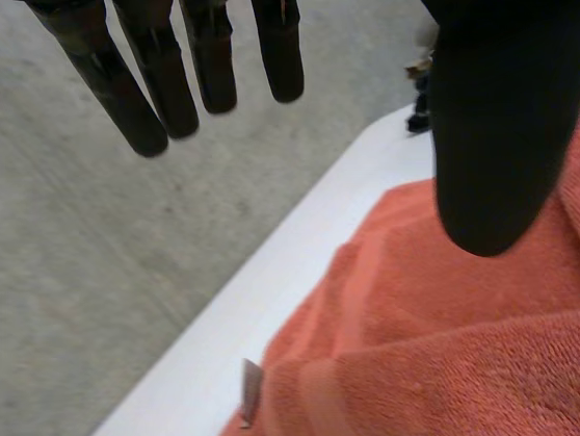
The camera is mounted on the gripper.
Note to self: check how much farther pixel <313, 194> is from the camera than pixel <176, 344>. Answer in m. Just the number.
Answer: 0.230
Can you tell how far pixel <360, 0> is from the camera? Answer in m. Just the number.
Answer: 1.071
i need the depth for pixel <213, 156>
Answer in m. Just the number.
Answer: 0.698
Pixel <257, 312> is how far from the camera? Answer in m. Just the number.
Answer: 0.488
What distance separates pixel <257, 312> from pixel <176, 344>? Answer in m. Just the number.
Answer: 0.152
